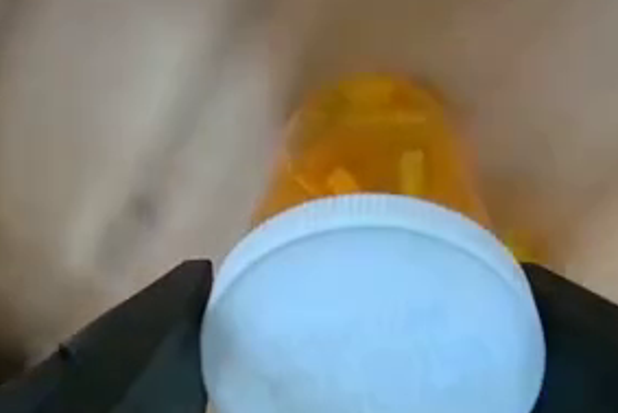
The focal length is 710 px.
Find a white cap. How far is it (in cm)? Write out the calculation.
Location: (374, 346)
Endpoints: (201, 341), (542, 341)
Size in pixels = 542 − 201 = 341 px
True size ≈ 4.3 cm
Distance = focal length × true size / size in pixels = 710 × 4.3 / 341 = 9.0 cm
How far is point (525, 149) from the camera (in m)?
0.168
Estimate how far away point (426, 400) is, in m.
0.090
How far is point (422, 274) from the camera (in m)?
0.088
